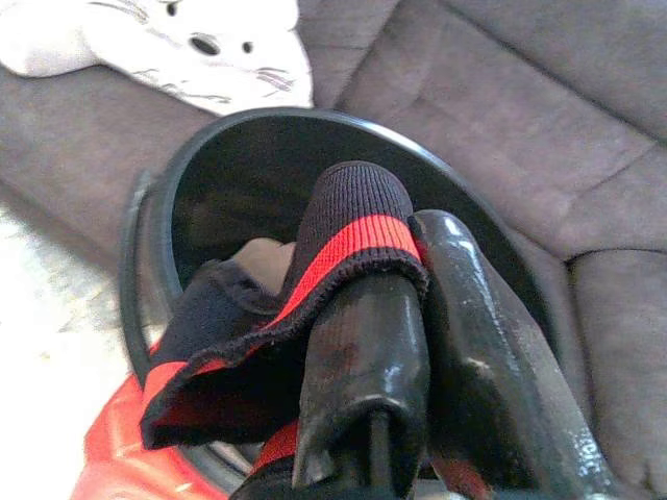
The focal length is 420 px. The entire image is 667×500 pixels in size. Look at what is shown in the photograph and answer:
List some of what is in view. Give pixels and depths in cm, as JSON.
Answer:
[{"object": "dark knitted garment", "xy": [313, 302], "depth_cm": 6.3}]

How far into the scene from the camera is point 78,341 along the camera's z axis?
0.85 meters

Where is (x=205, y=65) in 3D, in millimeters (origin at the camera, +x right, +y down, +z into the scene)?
(-196, -279, 648)

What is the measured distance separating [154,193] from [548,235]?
911 mm

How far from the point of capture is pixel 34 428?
0.73 meters

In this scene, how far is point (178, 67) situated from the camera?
64.5 centimetres

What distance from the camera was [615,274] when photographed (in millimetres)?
894

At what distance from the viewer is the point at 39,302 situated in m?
0.87

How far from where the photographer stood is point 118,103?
67.6 centimetres

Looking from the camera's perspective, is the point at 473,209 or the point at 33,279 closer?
the point at 473,209

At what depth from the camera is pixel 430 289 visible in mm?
65

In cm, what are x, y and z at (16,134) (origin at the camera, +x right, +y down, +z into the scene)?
(-47.7, -16.8, 63.2)

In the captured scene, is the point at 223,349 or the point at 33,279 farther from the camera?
the point at 33,279

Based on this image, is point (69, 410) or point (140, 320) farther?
point (69, 410)

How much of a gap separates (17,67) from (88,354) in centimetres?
53.0

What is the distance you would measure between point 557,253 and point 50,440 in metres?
1.06

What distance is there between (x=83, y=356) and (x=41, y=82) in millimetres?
510

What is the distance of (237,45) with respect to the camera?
0.64 metres
